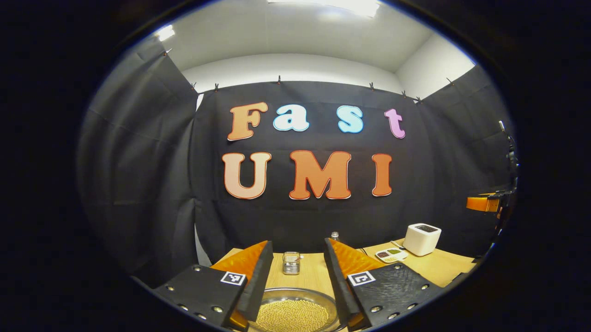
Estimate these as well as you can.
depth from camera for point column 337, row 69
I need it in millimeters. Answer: 889 mm.
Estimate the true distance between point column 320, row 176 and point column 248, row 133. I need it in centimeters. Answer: 47.7 cm.
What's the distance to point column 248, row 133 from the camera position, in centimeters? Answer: 77.5 cm.
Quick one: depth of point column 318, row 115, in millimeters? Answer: 785 mm.
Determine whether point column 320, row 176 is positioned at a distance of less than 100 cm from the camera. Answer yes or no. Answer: Yes.
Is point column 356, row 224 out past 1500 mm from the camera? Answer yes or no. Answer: No.
